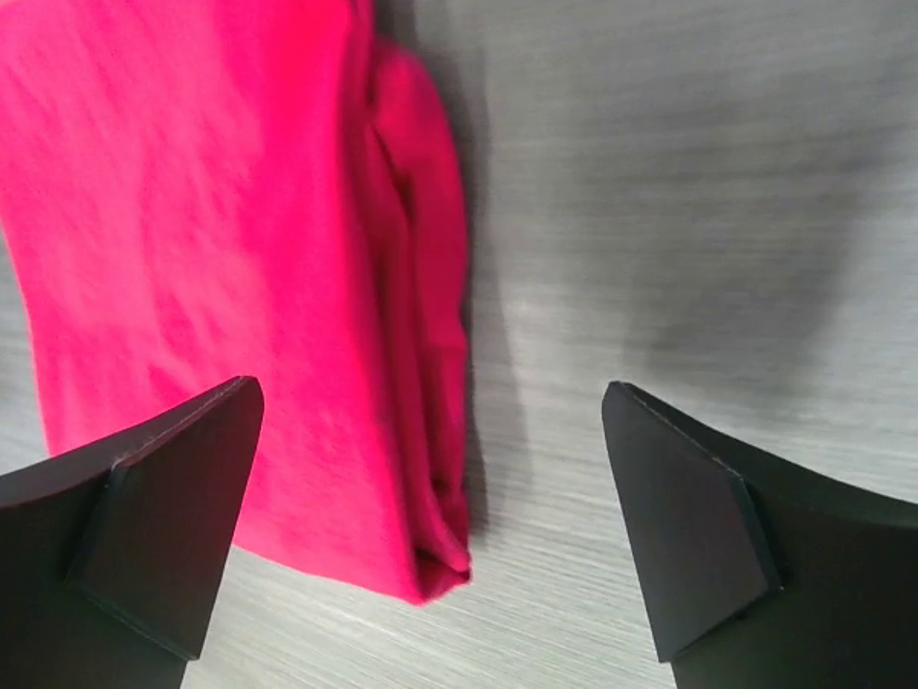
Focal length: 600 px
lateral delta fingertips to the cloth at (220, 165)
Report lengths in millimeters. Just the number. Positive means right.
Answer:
-62
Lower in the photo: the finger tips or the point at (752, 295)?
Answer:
the finger tips
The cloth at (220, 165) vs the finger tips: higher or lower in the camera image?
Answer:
higher
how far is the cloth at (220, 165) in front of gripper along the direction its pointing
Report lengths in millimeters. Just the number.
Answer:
67
